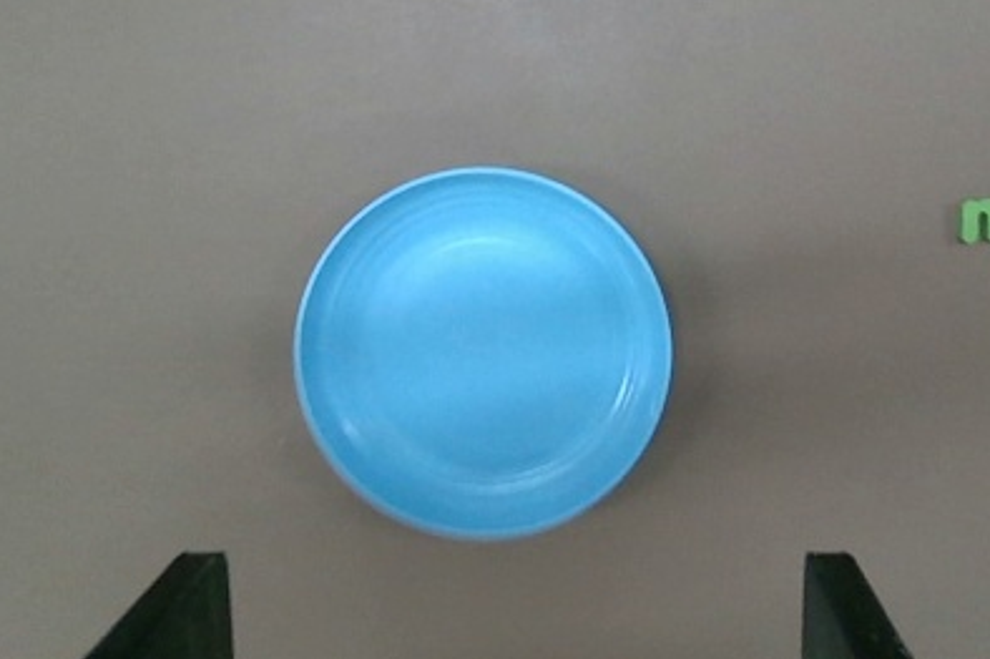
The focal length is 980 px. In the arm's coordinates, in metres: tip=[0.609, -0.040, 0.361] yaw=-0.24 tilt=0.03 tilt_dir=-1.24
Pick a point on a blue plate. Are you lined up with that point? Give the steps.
Blue plate: pixel (481, 338)
Spot straight below the gripper: (550, 242)
Offset right in the picture: about -0.040 m
Offset up in the picture: about -0.051 m
Picture right, in the arm's axes = (cos(yaw), sin(yaw)) = (cos(-0.24), sin(-0.24)) = (0.971, -0.238)
Picture up, in the arm's axes = (-sin(yaw), cos(yaw)) = (0.238, 0.971)
Move = offset right * picture right + offset up * picture up = -0.040 * (0.971, -0.238) + (-0.051) * (0.238, 0.971) = (-0.051, -0.040) m
Goal = tip + move = (0.609, -0.040) + (-0.051, -0.040) = (0.558, -0.080) m
Distance to move = sqrt((-0.051)^2 + (-0.040)^2) = 0.065 m
Lined up (within 0.02 m)? 0.065 >= 0.02, so no
